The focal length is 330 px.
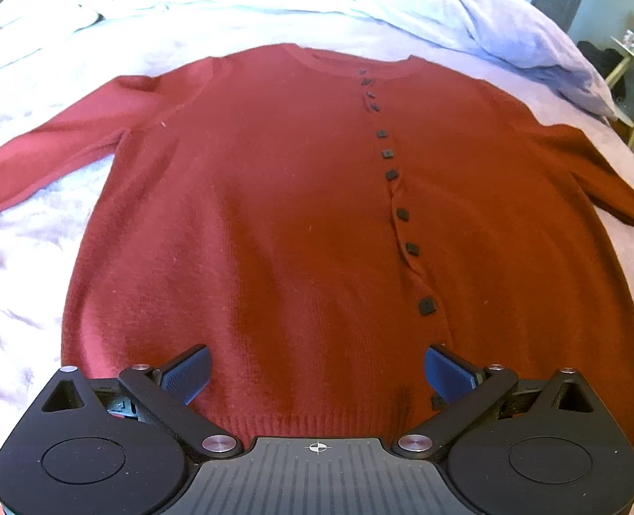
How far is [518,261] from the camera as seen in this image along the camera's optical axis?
217mm

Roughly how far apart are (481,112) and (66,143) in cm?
45.7

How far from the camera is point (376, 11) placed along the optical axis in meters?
0.498

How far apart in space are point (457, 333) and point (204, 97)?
0.313 m

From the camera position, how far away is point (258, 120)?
277 mm

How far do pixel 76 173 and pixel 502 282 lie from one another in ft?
1.211

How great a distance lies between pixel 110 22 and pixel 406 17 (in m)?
0.652

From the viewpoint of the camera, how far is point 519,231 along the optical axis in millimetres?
235

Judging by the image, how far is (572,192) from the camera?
26.9 cm

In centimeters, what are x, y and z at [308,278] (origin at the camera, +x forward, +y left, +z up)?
(19.2, 0.5, -1.2)

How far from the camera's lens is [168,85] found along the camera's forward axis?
1.042ft

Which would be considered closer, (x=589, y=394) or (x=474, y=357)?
(x=589, y=394)

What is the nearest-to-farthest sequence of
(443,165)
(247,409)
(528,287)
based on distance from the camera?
(247,409) < (528,287) < (443,165)

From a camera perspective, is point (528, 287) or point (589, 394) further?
point (528, 287)

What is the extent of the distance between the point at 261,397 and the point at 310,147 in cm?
19.3

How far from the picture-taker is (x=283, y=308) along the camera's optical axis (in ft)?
0.592

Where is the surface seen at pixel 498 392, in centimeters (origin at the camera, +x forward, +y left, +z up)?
(7.6, -5.0, -3.7)

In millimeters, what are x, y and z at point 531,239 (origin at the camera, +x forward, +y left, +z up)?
(232, -175, 16)

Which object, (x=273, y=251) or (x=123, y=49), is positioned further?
(x=123, y=49)

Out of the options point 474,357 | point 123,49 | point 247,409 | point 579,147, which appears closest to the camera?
point 247,409

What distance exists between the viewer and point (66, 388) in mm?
71

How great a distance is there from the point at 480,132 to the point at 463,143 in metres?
0.040

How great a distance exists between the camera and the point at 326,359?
167 mm
